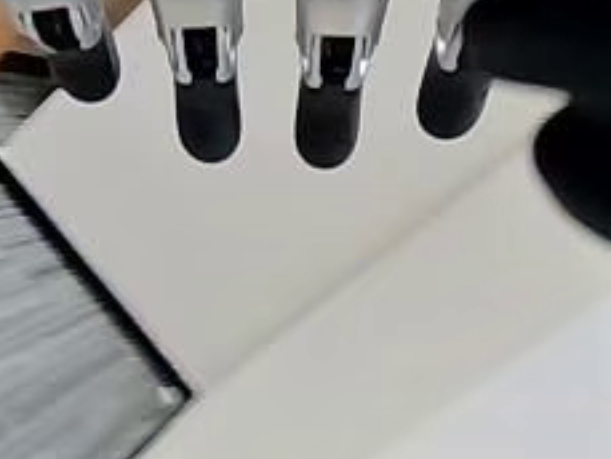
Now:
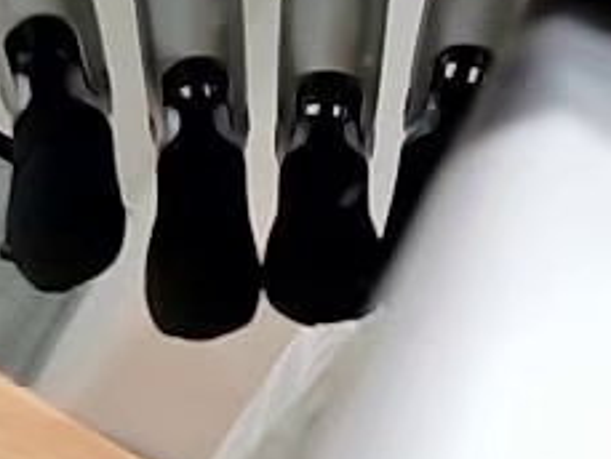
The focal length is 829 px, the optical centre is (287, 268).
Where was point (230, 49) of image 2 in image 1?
moved
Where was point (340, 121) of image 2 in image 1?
moved
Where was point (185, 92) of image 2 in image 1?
moved
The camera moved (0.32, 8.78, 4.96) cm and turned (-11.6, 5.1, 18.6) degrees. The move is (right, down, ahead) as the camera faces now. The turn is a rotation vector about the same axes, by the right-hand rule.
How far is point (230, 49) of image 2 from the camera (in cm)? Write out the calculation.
Same point in image 1: it moved, so can't triangulate
Depth by eye ≈ 13.6 cm
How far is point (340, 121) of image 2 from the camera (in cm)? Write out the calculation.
Same point in image 1: it moved, so can't triangulate
Depth by eye ≈ 13.4 cm
